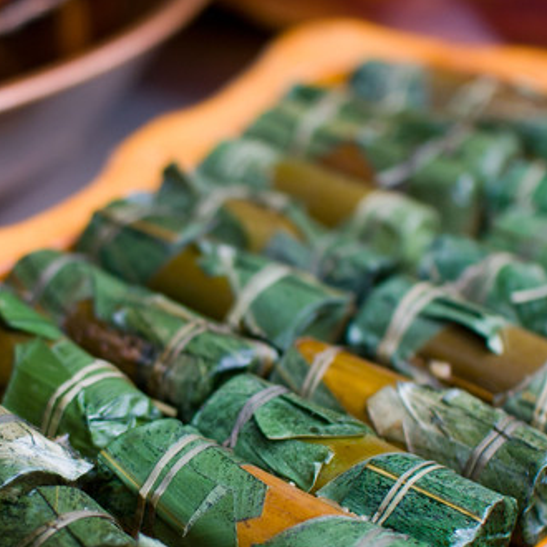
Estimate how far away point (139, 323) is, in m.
0.81
